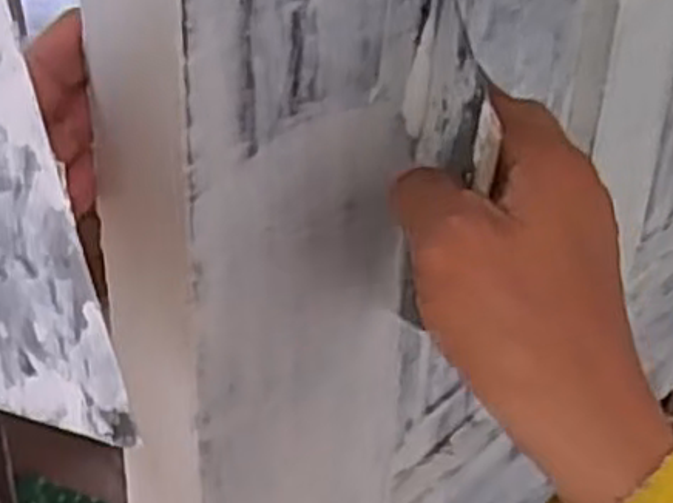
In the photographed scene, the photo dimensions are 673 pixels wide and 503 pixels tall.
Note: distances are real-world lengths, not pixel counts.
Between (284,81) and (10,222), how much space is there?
0.12m

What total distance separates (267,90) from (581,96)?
0.28 m

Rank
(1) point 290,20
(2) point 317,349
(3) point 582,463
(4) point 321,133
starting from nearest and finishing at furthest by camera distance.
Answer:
1. (3) point 582,463
2. (1) point 290,20
3. (4) point 321,133
4. (2) point 317,349

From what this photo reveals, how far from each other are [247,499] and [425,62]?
189 mm

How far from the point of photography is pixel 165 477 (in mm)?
401

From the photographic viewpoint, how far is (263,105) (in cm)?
33.8

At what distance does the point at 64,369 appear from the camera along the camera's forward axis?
0.859 ft

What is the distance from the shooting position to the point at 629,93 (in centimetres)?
57.7

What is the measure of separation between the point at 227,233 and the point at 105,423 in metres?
0.10

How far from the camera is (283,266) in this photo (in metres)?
0.38

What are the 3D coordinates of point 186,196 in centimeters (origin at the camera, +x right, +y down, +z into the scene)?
(-4.8, -1.7, 32.5)

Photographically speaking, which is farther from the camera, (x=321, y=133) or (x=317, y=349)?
(x=317, y=349)

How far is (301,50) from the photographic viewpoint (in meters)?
0.34

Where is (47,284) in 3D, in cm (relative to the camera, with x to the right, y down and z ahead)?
(-7.3, 0.8, 25.9)

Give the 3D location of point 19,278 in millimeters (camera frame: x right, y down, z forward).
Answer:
(-81, 7, 263)

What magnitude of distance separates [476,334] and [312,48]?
11.4 cm

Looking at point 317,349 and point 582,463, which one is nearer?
point 582,463

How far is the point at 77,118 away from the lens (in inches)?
13.30

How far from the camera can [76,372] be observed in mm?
260

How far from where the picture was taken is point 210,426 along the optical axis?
37.8cm

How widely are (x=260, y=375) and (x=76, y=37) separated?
0.14 m

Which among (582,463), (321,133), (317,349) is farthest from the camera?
(317,349)
